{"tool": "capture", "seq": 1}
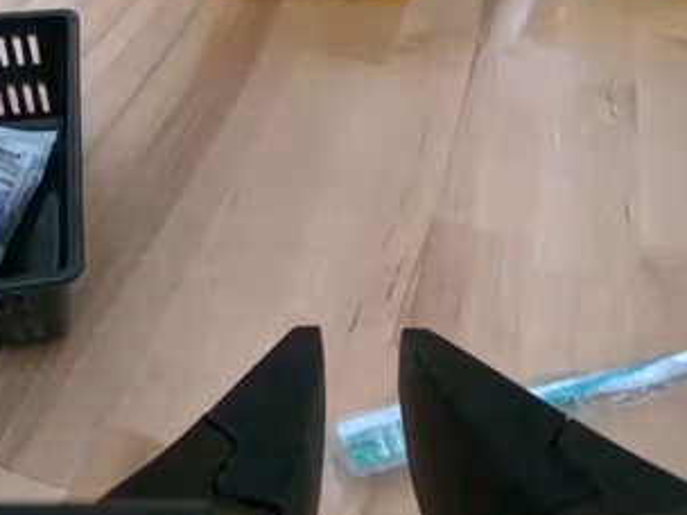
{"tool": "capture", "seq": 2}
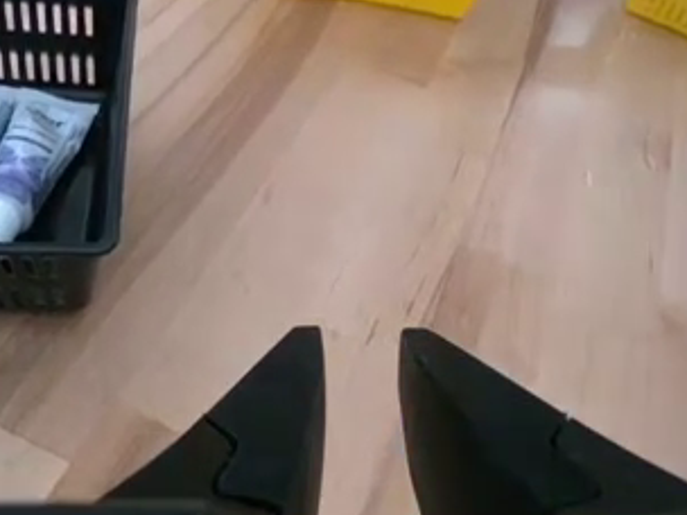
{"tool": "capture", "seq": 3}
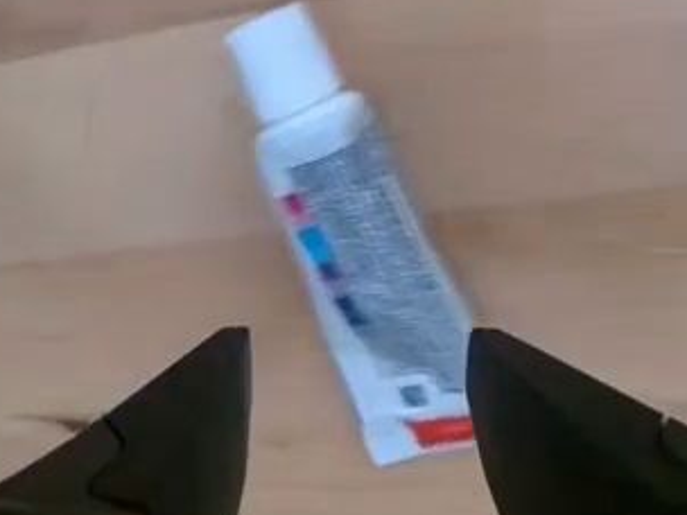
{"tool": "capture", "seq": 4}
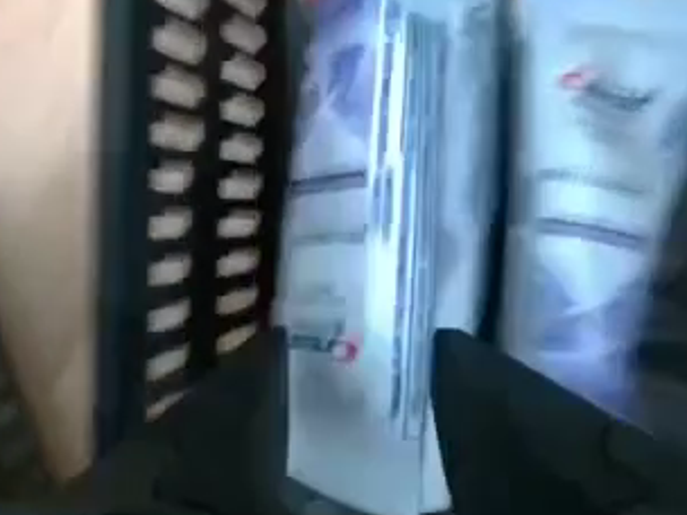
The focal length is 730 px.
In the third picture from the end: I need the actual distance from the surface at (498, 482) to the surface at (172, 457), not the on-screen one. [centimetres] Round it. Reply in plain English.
Straight line: 3 centimeters.
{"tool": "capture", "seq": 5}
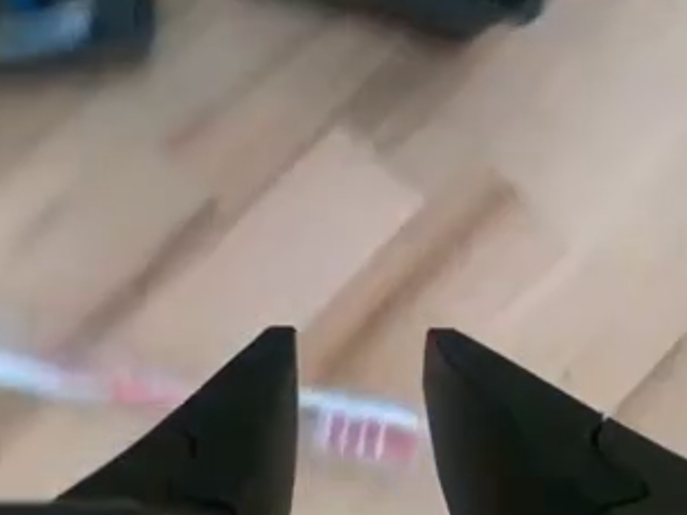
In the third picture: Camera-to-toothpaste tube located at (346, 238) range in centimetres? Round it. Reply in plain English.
About 15 centimeters from the camera.
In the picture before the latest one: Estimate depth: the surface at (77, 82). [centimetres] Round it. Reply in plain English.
Estimated at 15 centimeters.
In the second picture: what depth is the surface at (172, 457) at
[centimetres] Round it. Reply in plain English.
Looks like 7 centimeters.
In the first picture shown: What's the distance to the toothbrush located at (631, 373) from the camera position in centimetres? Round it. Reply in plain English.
Maybe 29 centimeters.
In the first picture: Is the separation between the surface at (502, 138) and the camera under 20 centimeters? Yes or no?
No
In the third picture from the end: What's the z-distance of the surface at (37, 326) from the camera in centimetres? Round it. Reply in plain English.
Somewhere near 18 centimeters.
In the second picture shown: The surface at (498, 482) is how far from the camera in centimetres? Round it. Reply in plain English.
I'd estimate 7 centimeters.
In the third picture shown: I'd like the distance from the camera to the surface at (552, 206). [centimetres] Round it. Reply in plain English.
That's 15 centimeters.
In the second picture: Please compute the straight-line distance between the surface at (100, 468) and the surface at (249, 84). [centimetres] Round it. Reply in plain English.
I get 22 centimeters.
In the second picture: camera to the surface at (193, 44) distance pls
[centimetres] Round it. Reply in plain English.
Close to 39 centimeters.
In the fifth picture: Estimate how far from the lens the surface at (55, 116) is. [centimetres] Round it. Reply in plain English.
25 centimeters from the camera.
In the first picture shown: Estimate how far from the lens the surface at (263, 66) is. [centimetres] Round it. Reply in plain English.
Maybe 39 centimeters.
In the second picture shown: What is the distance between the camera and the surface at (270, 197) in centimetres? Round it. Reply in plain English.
The camera is 33 centimeters from the surface at (270, 197).
